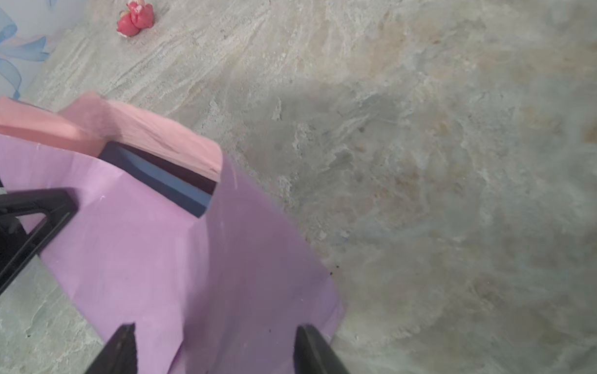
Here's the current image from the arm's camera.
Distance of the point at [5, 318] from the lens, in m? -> Depth: 0.315 meters.
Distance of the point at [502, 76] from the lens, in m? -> Depth: 0.281 meters.
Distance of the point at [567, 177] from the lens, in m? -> Depth: 0.248 meters.
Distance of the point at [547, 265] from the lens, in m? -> Depth: 0.234 meters.
